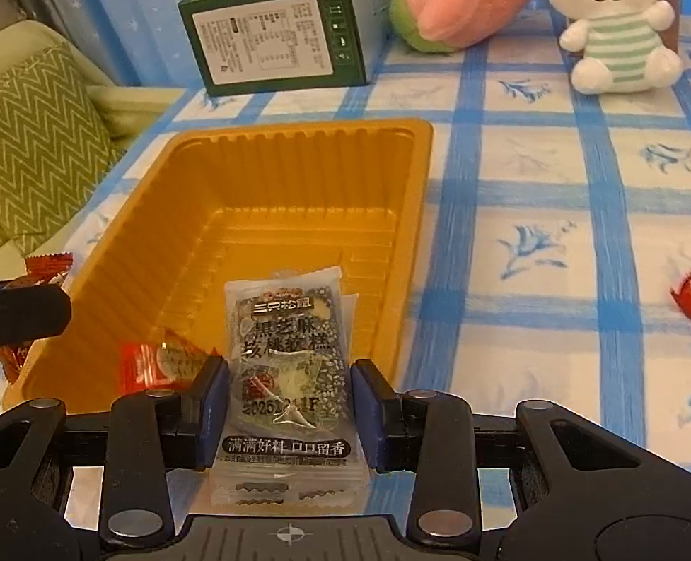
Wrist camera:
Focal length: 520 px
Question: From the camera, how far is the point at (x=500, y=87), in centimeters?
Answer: 50.5 centimetres

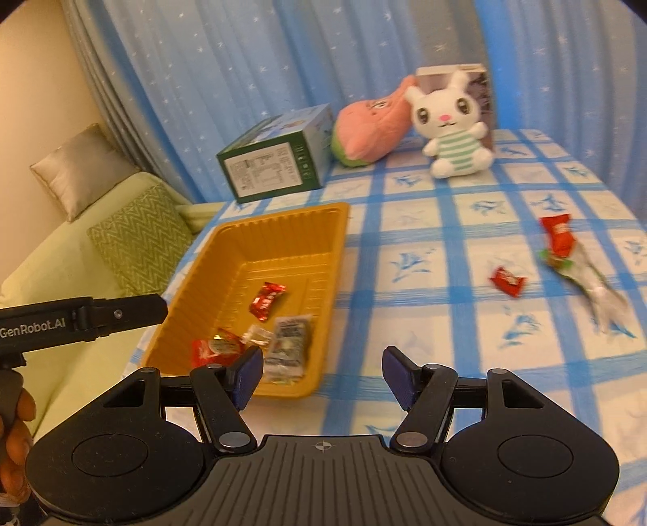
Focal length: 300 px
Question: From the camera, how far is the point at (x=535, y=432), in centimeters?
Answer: 5.0 centimetres

